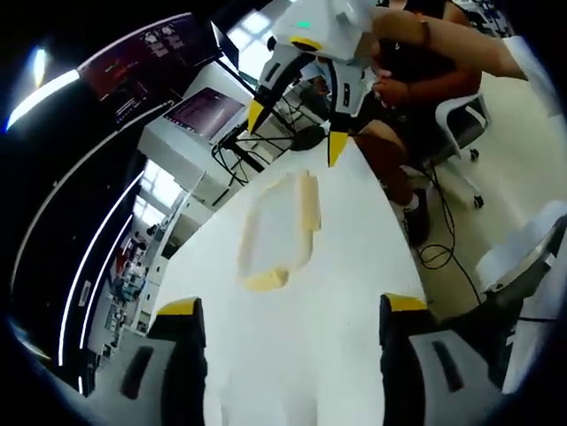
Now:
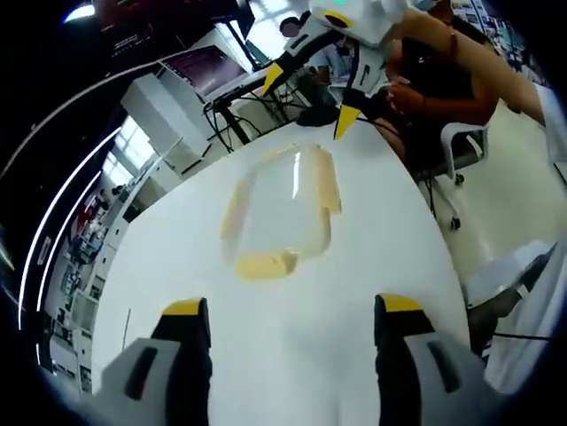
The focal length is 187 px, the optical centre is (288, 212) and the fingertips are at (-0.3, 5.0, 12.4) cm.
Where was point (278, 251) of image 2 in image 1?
[273, 268]
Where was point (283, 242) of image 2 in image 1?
[278, 262]
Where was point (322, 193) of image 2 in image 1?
[306, 217]
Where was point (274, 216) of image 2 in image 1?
[273, 241]
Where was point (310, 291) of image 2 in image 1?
[297, 297]
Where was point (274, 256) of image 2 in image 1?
[270, 272]
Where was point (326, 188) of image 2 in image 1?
[309, 212]
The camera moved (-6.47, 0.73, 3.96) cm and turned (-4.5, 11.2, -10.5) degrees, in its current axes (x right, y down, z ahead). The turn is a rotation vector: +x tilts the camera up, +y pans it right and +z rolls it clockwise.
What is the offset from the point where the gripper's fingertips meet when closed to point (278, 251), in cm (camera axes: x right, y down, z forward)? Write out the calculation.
Same point in image 1: (273, 268)
Lens distortion: small
Without the rotation = (273, 268) rotated by (4.5, -11.2, 10.5) degrees = (227, 247)
Parallax in x = 227 - 278 = -51 px
Pixels from centre = 227 - 288 = -61 px
Depth = (focal length * move right - pixels from centre * move ahead) / parallax = (187 * (-6.47) - (-61) * 3.96) / (-51) = (-1209.89 - (-241.56)) / (-51) = -968.33 / (-51) = 19.0 cm
Right of the camera ≈ -1.1 cm
Down from the camera ≈ 4.1 cm
Offset = (right, down, depth) - fingertips = (-1.1, 4.1, 19.0) - (-0.3, 5.0, 12.4) = (-0.8, -0.9, 6.6) cm
Would the fingertips close on that exact spot? no
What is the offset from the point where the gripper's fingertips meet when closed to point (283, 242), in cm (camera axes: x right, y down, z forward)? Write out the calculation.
Same point in image 1: (278, 262)
Lens distortion: small
Without the rotation = (278, 262) rotated by (4.5, -11.2, 10.5) degrees = (233, 242)
Parallax in x = 233 - 283 = -50 px
Pixels from centre = 233 - 288 = -55 px
Depth = (focal length * move right - pixels from centre * move ahead) / parallax = (187 * (-6.47) - (-55) * 3.96) / (-50) = (-1209.89 - (-217.8)) / (-50) = -992.09 / (-50) = 19.8 cm
Right of the camera = (x - centre x) * depth / focal length = (283 - 288) * 19.8 / 187 = -0.5 cm
Down from the camera = (y - centre y) * depth / focal length = (242 - 212) * 19.8 / 187 = 3.2 cm
Offset = (right, down, depth) - fingertips = (-0.5, 3.2, 19.8) - (-0.3, 5.0, 12.4) = (-0.2, -1.8, 7.4) cm
Would the fingertips close on that exact spot? no
